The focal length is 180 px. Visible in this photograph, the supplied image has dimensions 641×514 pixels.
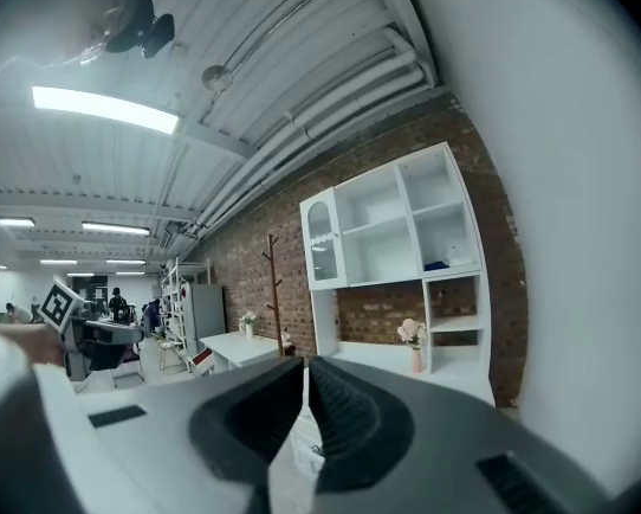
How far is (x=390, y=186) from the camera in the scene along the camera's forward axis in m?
1.163

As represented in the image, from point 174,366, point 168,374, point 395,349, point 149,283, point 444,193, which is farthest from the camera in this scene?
point 149,283

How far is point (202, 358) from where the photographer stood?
5.561 feet

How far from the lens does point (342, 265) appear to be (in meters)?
1.063

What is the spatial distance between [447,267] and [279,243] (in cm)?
156.8

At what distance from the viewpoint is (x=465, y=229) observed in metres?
0.832

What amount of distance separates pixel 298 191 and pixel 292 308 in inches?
47.69

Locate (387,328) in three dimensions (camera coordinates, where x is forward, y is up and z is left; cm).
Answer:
(117.8, -49.8, -47.8)

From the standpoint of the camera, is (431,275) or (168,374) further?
(168,374)

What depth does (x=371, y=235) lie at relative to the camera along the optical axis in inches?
46.71

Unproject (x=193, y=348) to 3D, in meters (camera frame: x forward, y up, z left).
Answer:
(2.159, -1.406, 1.951)

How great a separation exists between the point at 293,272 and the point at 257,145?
1.555 metres

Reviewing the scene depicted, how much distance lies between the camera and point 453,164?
2.455ft

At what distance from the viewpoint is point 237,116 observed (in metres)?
1.426

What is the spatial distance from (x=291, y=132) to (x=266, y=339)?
2.105 m

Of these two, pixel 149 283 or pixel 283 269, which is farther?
pixel 149 283

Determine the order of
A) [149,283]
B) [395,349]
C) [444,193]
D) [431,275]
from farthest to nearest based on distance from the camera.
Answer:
[149,283]
[395,349]
[444,193]
[431,275]

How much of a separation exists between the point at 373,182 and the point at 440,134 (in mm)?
652

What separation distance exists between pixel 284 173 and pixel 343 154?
0.747 meters

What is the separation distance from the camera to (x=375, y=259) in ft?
3.943

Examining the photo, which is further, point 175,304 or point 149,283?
point 149,283

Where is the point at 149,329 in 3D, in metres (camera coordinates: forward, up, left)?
(4.285, -2.437, 5.847)

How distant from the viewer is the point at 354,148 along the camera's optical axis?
1.448 meters
